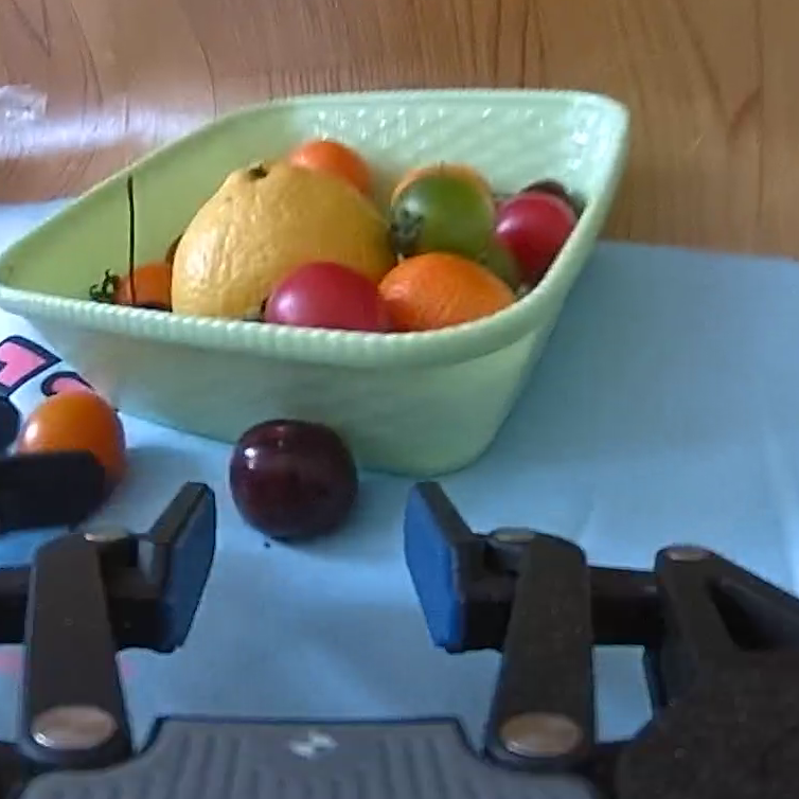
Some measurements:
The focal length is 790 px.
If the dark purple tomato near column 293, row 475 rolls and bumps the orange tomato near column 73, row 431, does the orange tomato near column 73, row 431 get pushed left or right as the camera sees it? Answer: left
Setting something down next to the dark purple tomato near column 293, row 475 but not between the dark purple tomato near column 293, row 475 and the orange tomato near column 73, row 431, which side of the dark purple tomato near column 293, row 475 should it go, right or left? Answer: right
